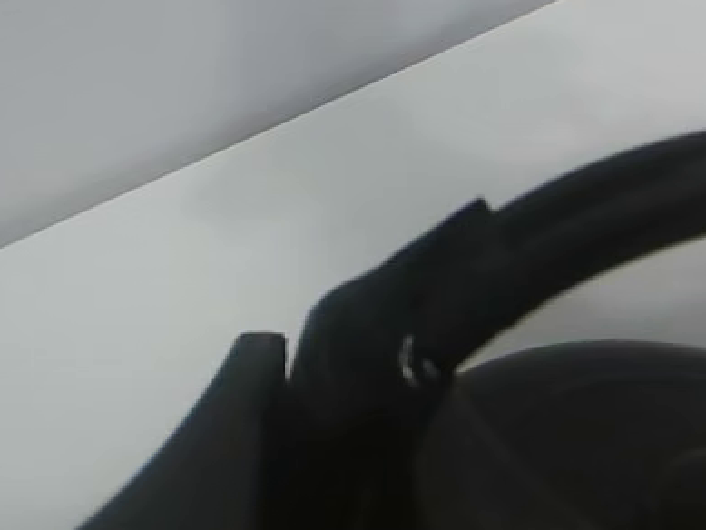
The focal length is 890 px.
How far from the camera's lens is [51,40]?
1.179 ft

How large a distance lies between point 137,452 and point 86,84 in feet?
0.533

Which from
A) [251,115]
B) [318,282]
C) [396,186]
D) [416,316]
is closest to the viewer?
[416,316]

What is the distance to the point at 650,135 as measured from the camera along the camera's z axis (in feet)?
1.288

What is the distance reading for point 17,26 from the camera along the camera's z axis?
348 millimetres

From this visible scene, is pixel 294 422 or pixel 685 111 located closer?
pixel 294 422

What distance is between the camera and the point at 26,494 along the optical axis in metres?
0.309

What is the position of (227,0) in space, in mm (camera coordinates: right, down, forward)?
(-57, -119, 393)

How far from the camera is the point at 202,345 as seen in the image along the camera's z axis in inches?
13.55

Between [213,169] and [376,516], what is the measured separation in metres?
0.340

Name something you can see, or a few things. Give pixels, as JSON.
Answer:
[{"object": "lid", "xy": [688, 480]}, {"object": "handle", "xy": [688, 187]}]

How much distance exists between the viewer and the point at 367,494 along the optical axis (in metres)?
0.095

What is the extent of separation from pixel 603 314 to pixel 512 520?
0.261m

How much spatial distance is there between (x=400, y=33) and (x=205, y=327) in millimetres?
201

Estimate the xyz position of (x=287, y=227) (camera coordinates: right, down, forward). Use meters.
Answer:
(-0.028, -0.016, 0.384)

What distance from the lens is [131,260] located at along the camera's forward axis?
38.4 centimetres

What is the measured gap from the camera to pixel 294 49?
1.414ft
